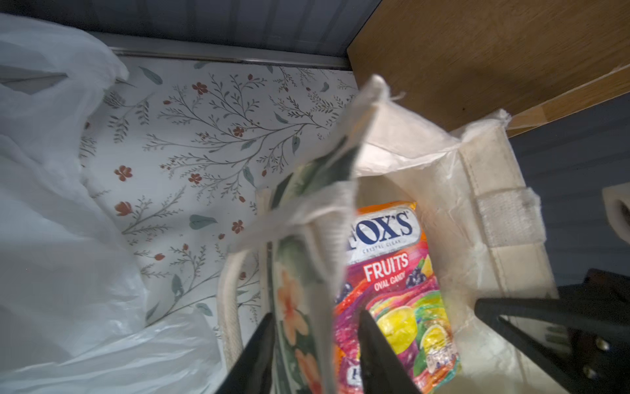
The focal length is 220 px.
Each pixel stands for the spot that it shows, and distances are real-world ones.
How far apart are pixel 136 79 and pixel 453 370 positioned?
45.2 centimetres

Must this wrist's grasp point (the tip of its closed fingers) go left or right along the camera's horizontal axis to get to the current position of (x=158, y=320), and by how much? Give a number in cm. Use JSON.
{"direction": "left", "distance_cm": 17.4}

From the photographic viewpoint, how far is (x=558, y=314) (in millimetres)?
149

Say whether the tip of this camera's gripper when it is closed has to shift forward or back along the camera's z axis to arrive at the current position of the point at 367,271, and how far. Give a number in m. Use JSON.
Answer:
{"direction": "forward", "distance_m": 0.072}

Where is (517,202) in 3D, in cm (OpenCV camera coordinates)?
(14.8, 0.3, 16.2)

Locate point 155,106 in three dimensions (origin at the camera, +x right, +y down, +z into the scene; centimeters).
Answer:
(-20.9, -11.1, 28.8)

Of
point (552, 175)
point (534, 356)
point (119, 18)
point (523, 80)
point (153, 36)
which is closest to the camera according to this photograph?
point (534, 356)

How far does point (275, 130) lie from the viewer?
14.12 inches

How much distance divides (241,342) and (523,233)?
7.80 inches

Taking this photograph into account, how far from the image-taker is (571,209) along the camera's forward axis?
0.49m

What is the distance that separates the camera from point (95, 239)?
0.24 meters

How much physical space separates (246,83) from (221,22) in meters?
0.09

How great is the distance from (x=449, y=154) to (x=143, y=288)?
1.103 ft

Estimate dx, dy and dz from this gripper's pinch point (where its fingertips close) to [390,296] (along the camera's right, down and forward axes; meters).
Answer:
(0.059, 0.021, 0.077)

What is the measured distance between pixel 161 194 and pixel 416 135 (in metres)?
0.29

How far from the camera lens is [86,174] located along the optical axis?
0.804 feet

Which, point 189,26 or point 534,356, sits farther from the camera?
point 189,26

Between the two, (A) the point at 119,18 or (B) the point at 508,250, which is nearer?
(B) the point at 508,250

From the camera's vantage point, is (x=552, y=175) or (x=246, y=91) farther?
(x=552, y=175)

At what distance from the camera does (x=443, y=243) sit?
0.20 meters

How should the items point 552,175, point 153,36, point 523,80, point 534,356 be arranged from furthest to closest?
point 552,175 > point 153,36 > point 523,80 > point 534,356

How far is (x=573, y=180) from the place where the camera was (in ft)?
1.57

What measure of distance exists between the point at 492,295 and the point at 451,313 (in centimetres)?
3.9

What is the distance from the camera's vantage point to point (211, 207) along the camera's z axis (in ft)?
0.97

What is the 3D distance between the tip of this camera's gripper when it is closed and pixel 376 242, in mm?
97

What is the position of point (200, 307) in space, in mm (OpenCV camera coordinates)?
(-139, 124, 267)

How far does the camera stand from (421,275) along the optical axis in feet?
0.61
